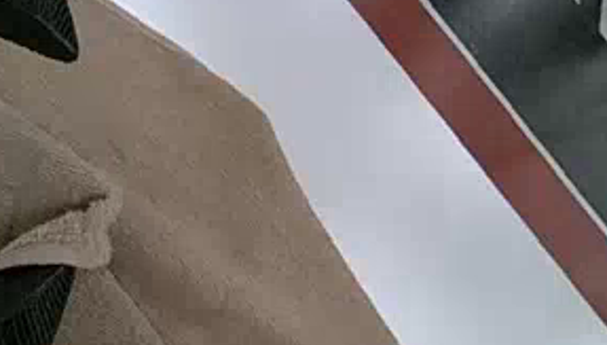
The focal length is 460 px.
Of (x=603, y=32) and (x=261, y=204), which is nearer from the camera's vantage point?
(x=261, y=204)

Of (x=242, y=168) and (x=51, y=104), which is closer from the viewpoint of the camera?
(x=51, y=104)

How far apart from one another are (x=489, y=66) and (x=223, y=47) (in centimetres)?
304.3

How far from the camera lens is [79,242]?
0.166 meters

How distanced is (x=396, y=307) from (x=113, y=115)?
233mm

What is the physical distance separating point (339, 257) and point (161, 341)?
13.0cm

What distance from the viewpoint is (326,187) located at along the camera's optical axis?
342mm

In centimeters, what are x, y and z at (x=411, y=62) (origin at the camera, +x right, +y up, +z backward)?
(54.1, 56.2, -238.4)

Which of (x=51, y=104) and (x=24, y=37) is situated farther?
(x=51, y=104)

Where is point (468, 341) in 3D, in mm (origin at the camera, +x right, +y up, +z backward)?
(126, -130, -374)

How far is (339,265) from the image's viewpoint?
0.299 metres

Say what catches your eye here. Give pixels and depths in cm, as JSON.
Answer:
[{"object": "towel", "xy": [3, 157], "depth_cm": 18.5}]

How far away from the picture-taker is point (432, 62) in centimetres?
254.0

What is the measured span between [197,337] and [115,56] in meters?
0.167

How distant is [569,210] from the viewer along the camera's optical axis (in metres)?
2.844

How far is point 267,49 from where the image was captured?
364mm

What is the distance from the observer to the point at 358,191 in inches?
14.31

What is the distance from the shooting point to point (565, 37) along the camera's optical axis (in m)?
4.635
